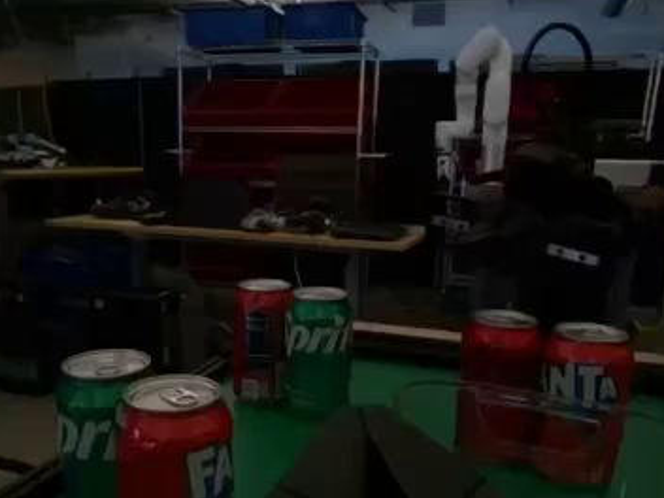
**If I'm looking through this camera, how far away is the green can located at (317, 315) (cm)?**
57.6 centimetres, roughly.

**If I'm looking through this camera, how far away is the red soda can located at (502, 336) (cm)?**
49.0 centimetres, roughly.

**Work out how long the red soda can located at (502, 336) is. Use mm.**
My estimate is 128 millimetres.

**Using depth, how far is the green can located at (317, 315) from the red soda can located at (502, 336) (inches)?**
I'd say 6.7 inches.

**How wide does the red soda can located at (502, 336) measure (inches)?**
2.2 inches or so.

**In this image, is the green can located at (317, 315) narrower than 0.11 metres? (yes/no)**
Yes.

